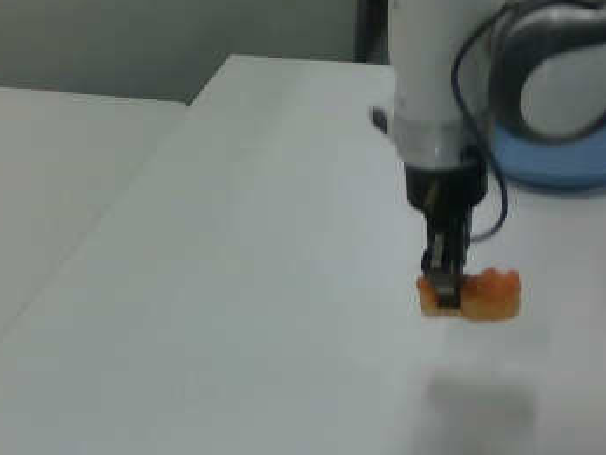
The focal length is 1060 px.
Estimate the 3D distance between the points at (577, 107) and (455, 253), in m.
0.253
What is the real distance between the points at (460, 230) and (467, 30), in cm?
21.0
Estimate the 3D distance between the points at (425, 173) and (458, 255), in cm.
10.6
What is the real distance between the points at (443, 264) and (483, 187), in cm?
8.0
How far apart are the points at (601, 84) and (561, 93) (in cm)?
3.0
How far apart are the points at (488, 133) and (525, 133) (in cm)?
10.8
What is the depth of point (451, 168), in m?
0.977
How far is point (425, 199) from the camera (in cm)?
99.8
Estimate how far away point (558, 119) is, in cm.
82.2
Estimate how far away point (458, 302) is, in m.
1.089
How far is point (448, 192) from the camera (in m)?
0.983
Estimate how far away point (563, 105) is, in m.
0.813
